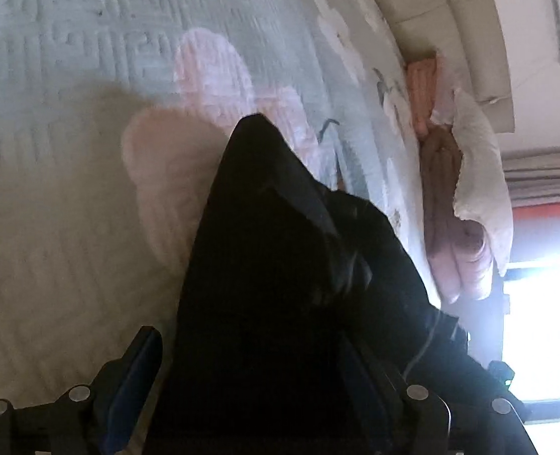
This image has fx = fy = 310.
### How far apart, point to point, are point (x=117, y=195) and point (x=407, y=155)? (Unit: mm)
760 millimetres

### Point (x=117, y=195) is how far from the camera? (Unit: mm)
122 millimetres

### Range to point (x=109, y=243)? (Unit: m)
0.116 metres

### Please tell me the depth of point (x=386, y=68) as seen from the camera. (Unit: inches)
28.9 inches

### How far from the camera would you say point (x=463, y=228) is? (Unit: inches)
33.0 inches

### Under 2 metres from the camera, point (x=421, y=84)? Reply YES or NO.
YES

